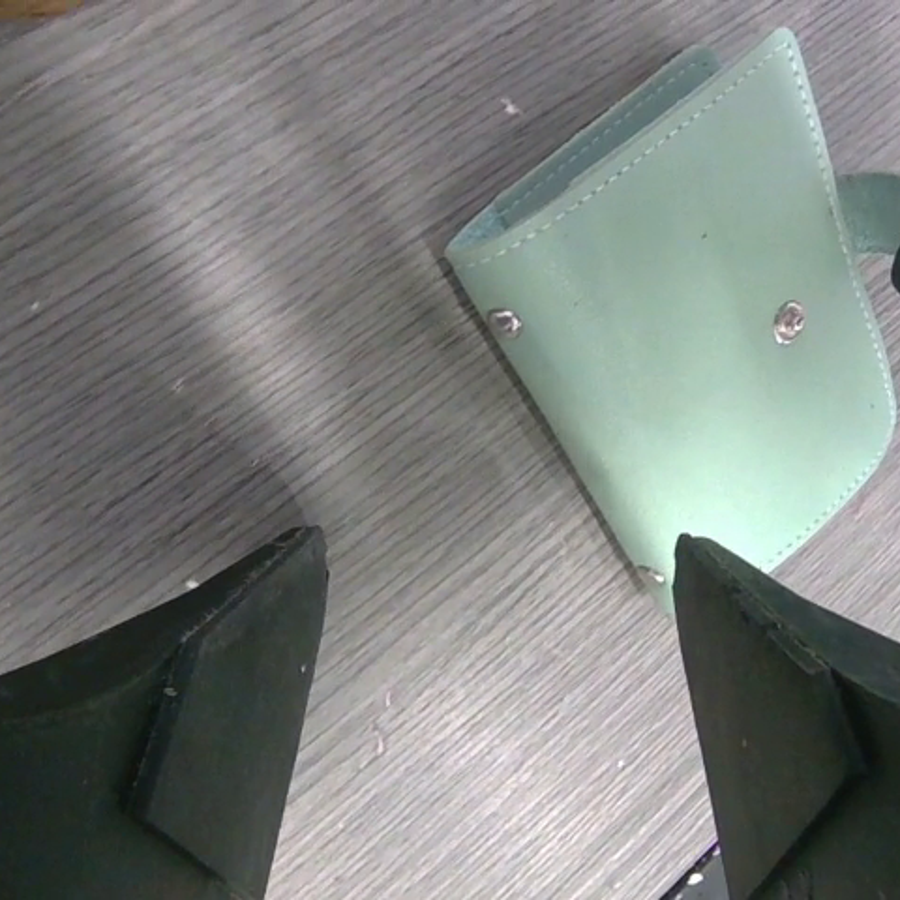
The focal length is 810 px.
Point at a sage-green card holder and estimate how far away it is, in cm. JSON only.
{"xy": [659, 272], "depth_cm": 15.3}
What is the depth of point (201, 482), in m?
0.141
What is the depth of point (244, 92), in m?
0.127
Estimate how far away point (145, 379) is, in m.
0.132
